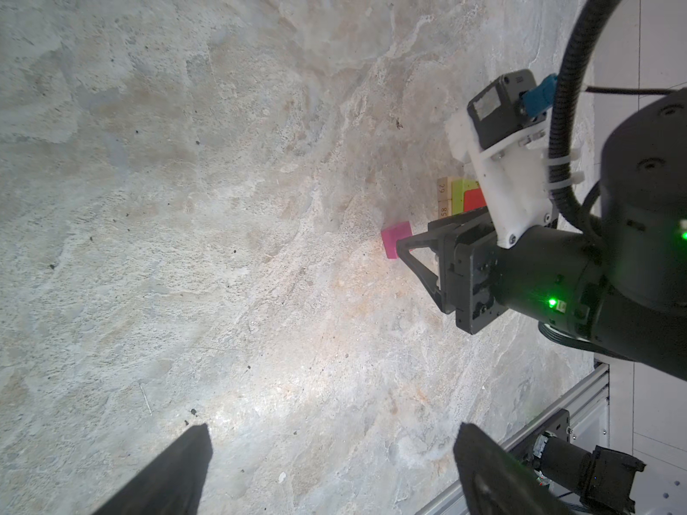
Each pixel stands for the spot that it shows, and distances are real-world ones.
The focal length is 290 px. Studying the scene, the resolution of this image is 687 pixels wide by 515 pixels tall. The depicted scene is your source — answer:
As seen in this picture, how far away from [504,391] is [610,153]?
0.428m

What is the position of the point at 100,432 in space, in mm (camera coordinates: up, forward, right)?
(-111, 182, -164)

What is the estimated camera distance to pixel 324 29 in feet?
0.900

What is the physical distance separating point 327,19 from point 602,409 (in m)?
0.866

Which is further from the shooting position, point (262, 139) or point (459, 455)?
point (262, 139)

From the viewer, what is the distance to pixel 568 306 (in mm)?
167

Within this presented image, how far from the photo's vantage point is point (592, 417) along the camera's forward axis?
0.609m

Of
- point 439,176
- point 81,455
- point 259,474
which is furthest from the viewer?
point 439,176

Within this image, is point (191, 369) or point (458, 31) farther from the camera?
point (458, 31)

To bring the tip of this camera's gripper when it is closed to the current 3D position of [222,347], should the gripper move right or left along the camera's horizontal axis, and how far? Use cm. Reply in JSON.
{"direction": "left", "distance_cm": 9.3}

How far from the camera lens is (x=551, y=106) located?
0.168m

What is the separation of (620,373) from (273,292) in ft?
2.616

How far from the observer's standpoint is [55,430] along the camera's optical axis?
6.68 inches

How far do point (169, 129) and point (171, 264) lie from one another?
9.0cm

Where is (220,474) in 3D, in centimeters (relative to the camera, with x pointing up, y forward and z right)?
(-16.6, 22.3, -10.0)

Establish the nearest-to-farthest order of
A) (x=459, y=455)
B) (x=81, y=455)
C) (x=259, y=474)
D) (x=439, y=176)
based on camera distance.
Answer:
(x=459, y=455)
(x=81, y=455)
(x=259, y=474)
(x=439, y=176)

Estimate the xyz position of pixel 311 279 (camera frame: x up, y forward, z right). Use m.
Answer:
(-0.020, 0.266, -0.031)

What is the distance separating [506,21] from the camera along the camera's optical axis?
1.408 ft

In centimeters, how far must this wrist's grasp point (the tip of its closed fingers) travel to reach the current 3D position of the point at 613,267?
13.6

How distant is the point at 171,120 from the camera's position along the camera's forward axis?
0.207 meters

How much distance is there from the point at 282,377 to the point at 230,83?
0.759 feet

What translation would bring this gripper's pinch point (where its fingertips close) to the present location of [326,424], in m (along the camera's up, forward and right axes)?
(-0.098, 0.184, -0.013)

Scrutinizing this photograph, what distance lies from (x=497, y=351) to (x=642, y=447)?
20.35 inches

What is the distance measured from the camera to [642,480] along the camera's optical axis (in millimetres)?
377

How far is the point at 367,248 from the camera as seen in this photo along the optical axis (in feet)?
0.988

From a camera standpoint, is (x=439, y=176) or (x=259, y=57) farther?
(x=439, y=176)

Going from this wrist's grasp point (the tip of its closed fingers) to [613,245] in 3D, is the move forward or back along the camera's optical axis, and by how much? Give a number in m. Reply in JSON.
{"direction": "forward", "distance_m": 0.030}
